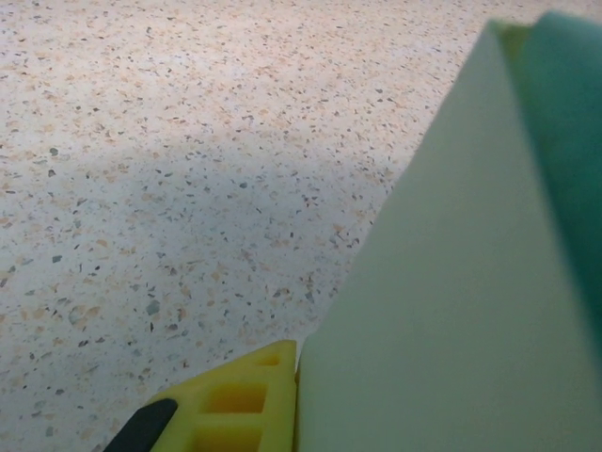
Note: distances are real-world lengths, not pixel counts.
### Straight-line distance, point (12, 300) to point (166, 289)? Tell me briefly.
approx 4.7 centimetres

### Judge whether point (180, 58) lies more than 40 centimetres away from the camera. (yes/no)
No

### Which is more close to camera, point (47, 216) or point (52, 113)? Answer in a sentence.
Point (47, 216) is the nearer one.

